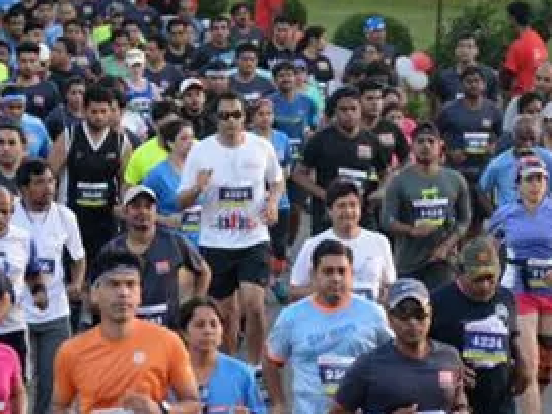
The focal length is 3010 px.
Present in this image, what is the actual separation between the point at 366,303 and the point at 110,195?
7.20 metres

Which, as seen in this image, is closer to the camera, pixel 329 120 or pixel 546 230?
pixel 546 230

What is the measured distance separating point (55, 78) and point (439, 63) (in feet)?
29.9

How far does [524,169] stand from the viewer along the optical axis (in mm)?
17705

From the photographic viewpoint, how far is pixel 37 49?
82.2 feet

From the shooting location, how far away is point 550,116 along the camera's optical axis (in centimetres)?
2029

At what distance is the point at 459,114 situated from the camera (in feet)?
74.2

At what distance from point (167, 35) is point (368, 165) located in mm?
10426

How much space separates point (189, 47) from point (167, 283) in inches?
529

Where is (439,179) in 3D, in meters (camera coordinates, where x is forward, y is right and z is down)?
(18.66, 1.01, -0.17)

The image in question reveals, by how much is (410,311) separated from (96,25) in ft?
90.2

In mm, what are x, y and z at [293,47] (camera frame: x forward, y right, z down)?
(30009, 172, -1584)

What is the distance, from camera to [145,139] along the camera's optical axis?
75.3 feet

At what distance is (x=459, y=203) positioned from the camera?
18687mm

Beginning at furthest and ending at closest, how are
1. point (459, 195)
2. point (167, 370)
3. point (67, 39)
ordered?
point (67, 39) > point (459, 195) > point (167, 370)

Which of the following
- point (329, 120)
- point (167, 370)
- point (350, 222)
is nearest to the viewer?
point (167, 370)

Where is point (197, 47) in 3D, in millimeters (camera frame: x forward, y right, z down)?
(30890, -800, -1630)

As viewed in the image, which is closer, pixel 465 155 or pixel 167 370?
pixel 167 370

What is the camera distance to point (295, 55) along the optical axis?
29038mm

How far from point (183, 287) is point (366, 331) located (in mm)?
4390

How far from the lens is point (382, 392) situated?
12219mm

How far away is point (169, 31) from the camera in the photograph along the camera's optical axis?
29.7m
